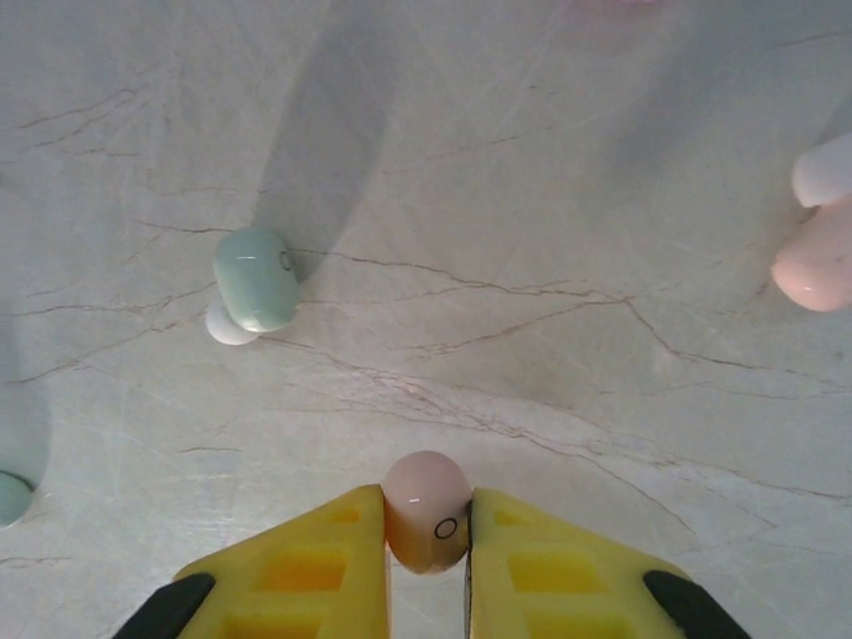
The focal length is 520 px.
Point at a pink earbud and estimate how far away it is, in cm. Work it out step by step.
Pixel: (426, 506)
Opposite edges: (424, 452), (433, 572)
Apparent span = sqrt((433 - 424)^2 + (572 - 452)^2) = 120 px
Actual span ≈ 1.9 cm
Distance from the camera = focal length * actual span / apparent span = 520 * 1.9 / 120 = 8.2 cm
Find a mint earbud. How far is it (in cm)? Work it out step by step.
Pixel: (254, 278)
Opposite edges: (218, 282), (298, 294)
Apparent span = sqrt((298 - 218)^2 + (294 - 282)^2) = 81 px
Actual span ≈ 1.6 cm
Distance from the camera = focal length * actual span / apparent span = 520 * 1.6 / 81 = 10.3 cm
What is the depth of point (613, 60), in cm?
8.7
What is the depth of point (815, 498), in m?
0.108
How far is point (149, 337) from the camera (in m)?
0.127
